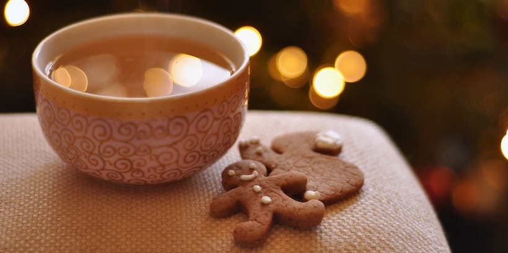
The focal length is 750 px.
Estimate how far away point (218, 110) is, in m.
0.394
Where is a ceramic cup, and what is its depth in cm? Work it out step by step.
Position in the image: (142, 120)
Endpoints: (38, 109), (246, 104)
Span in the image = √((246 − 38)² + (109 − 104)²) = 208 px
True span ≈ 10.9 cm
Depth = focal length × true span ÷ span in the image = 750 × 10.9 ÷ 208 = 39.3 cm
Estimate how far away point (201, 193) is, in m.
0.428
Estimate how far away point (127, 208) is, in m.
0.413
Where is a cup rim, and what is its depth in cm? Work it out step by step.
Position in the image: (137, 99)
Endpoints: (31, 60), (247, 53)
Span in the image = √((247 − 31)² + (60 − 53)²) = 216 px
True span ≈ 11.6 cm
Depth = focal length × true span ÷ span in the image = 750 × 11.6 ÷ 216 = 40.3 cm
